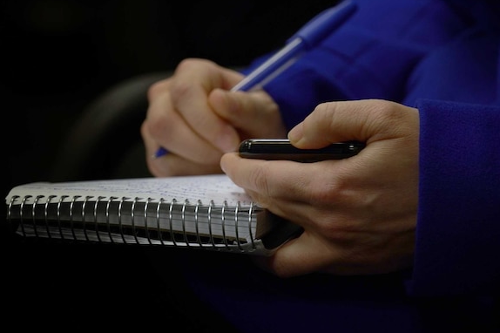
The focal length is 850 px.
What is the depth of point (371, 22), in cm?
64.4
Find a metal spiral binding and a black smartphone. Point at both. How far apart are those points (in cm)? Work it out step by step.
Metal spiral binding: pixel (145, 233), depth ≈ 42.3 cm
Black smartphone: pixel (294, 152), depth ≈ 43.3 cm
Gap across the image ≈ 8.4 cm
Depth gap = 43.3 - 42.3 = 1.0 cm
Distance = sqrt(gap across the image^2 + depth gap^2) = sqrt(8.4^2 + 1.0^2) = 8.5 cm
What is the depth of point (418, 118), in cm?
42.3
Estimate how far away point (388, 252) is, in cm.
43.9
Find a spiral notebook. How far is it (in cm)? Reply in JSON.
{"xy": [147, 214], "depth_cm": 41.7}
